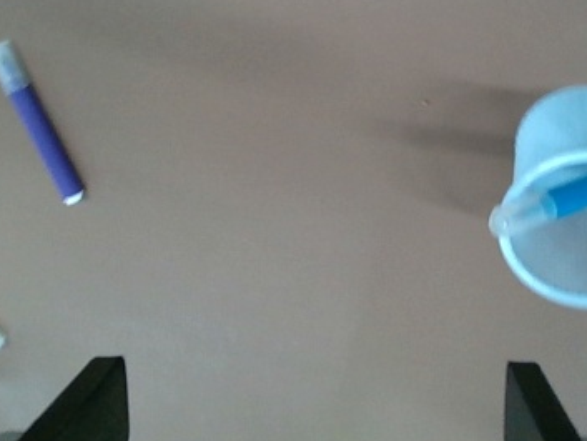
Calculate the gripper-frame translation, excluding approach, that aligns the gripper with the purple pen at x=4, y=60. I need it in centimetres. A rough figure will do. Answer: left by 25 cm, then up by 8 cm
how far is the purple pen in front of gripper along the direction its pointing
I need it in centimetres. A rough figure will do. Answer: 31 cm
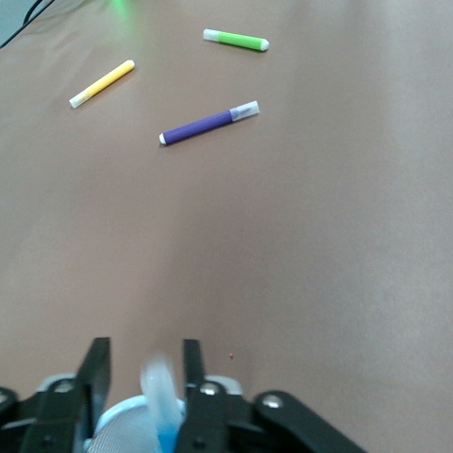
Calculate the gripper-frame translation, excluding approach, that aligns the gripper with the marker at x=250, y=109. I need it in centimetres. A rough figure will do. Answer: right by 11 cm, then up by 17 cm
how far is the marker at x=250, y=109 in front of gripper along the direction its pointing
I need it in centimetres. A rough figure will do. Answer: 32 cm
